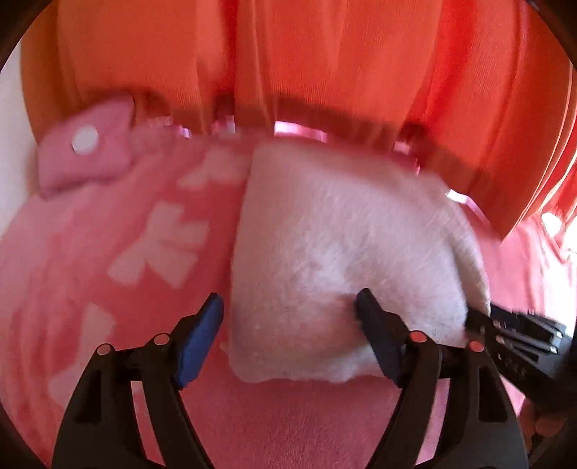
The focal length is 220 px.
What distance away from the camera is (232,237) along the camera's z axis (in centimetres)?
21.7

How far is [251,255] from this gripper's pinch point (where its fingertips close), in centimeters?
3.6

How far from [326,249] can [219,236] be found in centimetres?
11.8

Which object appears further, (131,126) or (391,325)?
(131,126)

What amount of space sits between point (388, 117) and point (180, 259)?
0.356 m

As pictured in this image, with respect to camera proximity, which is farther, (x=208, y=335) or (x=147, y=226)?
(x=147, y=226)

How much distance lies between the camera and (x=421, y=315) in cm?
12.9

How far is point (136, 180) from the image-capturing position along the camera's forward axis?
0.812 ft

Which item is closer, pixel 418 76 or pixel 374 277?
pixel 374 277

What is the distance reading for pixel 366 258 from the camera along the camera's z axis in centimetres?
14.9

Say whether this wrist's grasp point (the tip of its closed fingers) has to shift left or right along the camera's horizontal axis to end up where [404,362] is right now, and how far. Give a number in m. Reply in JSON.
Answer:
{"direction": "right", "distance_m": 0.041}

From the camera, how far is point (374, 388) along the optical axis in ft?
0.448

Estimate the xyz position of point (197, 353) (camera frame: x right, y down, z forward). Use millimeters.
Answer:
(-37, 47, 76)

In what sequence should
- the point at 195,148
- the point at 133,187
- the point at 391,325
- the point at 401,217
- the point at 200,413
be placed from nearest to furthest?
1. the point at 391,325
2. the point at 200,413
3. the point at 401,217
4. the point at 133,187
5. the point at 195,148

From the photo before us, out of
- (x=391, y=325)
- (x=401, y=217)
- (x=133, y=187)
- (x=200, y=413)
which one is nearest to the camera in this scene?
(x=391, y=325)

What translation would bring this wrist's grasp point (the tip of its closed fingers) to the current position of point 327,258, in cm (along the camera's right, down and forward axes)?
(2.6, -2.1, 1.4)

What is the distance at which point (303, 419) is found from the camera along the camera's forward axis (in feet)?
0.389

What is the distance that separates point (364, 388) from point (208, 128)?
404 mm

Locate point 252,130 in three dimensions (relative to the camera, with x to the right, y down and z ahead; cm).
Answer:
(-6.2, -17.9, 34.2)

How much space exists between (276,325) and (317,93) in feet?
1.024

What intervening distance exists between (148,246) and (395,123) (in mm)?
391

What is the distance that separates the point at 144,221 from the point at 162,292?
0.095 metres

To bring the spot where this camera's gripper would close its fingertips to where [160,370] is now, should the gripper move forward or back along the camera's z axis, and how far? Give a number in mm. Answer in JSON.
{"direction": "back", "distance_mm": 77}

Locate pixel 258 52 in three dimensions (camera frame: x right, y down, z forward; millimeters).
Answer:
(-42, -248, 219)

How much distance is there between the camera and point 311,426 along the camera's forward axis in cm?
11.5

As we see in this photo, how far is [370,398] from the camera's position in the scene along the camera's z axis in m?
0.131

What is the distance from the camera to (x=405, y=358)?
0.210ft
